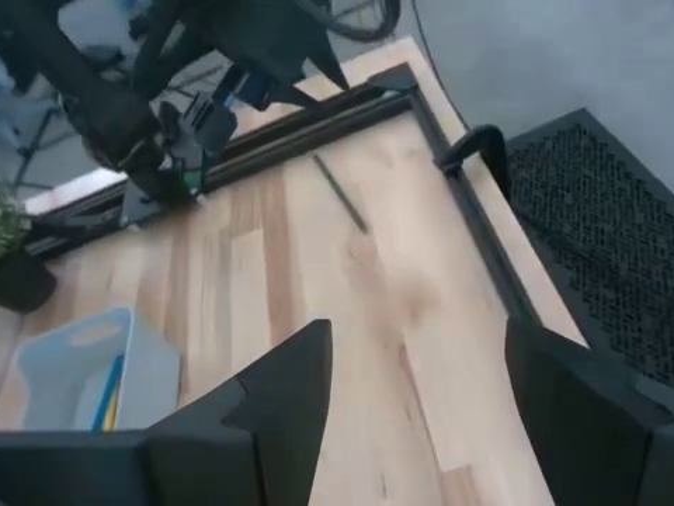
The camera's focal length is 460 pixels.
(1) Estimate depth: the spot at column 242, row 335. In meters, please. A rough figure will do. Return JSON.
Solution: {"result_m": 0.48}
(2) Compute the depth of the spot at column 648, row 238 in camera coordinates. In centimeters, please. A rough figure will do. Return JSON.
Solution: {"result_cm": 65}
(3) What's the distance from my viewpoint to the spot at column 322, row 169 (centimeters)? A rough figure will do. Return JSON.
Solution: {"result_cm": 59}
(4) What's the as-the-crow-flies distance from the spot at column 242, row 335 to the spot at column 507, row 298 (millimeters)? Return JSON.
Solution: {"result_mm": 269}
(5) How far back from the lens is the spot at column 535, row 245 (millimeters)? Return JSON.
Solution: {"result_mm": 723}
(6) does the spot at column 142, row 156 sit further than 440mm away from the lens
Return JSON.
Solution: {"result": true}
